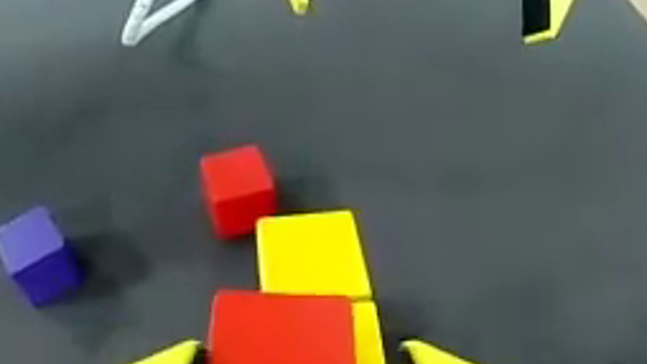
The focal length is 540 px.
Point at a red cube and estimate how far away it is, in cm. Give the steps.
Location: (240, 192)
Opposite edges: (229, 150), (250, 231)
Apparent size = √((250 − 229)² + (231 − 150)²) = 84 px
Actual size ≈ 4.1 cm
Depth = focal length × actual size ÷ apparent size = 540 × 4.1 ÷ 84 = 26.4 cm
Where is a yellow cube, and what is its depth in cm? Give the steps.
Location: (309, 250)
Opposite edges: (258, 263), (362, 254)
Apparent size = √((362 − 258)² + (263 − 254)²) = 104 px
Actual size ≈ 3.0 cm
Depth = focal length × actual size ÷ apparent size = 540 × 3.0 ÷ 104 = 15.6 cm
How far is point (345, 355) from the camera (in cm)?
9.4
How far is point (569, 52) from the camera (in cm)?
40.1
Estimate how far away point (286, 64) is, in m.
0.365
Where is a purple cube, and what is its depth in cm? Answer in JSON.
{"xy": [36, 255], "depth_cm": 21.4}
